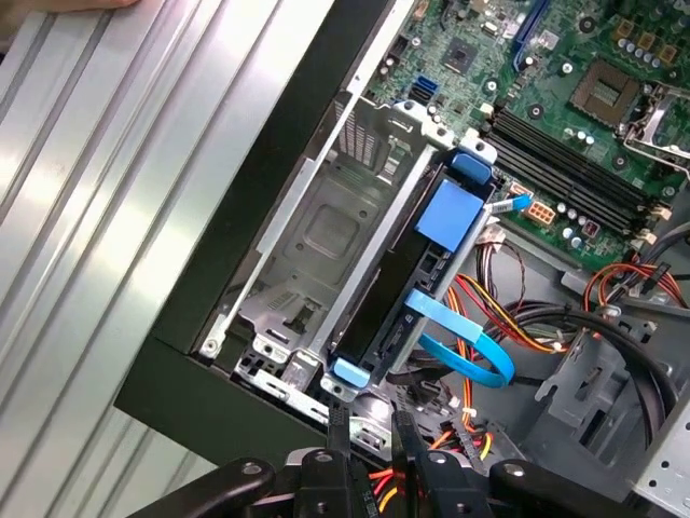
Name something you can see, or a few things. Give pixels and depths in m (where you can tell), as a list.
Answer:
- disk [402, 284]: 0.195 m
- blue ribbon cable [494, 354]

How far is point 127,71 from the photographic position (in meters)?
0.347

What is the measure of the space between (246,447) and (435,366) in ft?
0.455

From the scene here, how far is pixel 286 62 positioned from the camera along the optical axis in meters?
0.346

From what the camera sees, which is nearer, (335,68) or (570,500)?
(570,500)

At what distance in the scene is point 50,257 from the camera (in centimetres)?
35.5

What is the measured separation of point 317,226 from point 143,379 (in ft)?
0.639

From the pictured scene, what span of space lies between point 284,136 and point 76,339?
30.0 centimetres

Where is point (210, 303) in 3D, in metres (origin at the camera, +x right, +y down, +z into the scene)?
(-0.056, 0.016, 0.176)

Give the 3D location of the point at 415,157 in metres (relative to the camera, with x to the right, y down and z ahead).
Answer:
(0.034, -0.051, 0.203)

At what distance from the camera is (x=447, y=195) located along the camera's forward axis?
0.188m

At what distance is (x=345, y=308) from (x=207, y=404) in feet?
0.239

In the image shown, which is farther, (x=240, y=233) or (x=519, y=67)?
(x=519, y=67)

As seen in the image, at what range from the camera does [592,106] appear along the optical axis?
322 millimetres

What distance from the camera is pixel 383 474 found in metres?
0.171

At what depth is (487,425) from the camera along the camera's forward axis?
334 mm

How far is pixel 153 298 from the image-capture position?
35.7 centimetres
